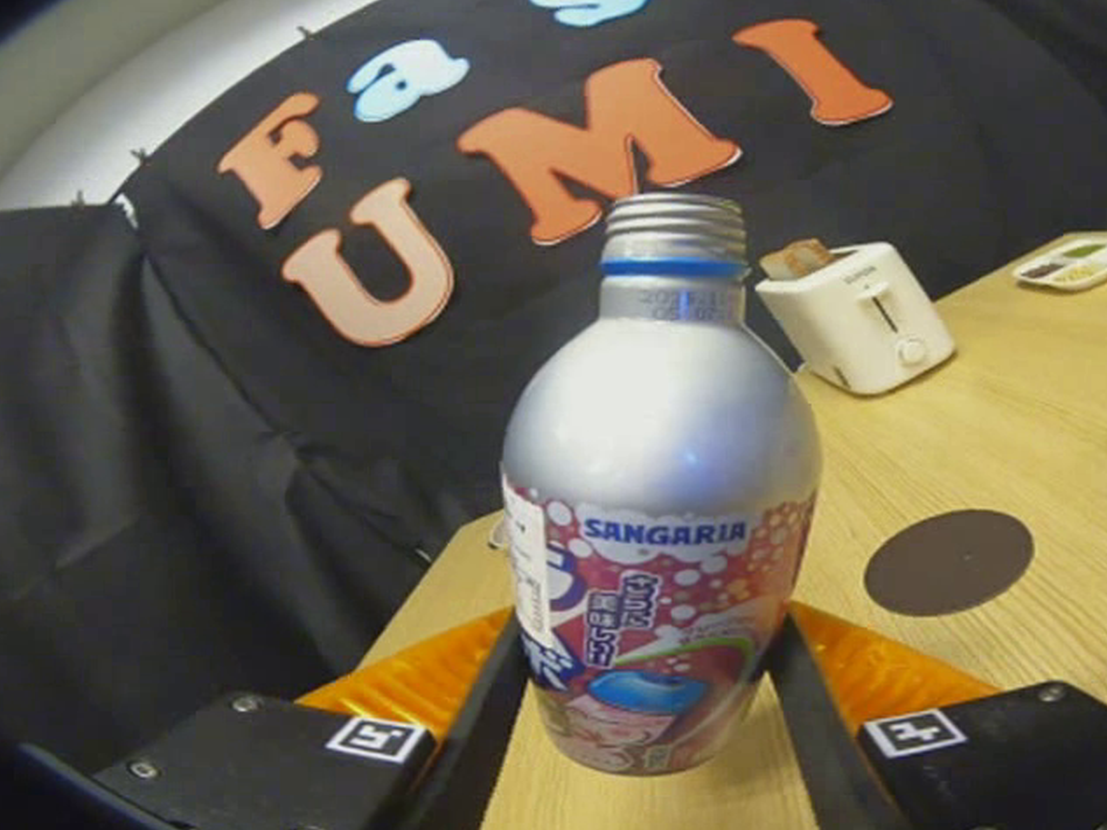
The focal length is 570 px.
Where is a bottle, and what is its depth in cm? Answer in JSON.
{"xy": [660, 512], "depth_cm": 9.2}
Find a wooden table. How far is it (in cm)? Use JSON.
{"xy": [1071, 408], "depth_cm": 30.0}
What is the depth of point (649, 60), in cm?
71.2
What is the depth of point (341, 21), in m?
0.702
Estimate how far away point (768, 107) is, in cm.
72.2
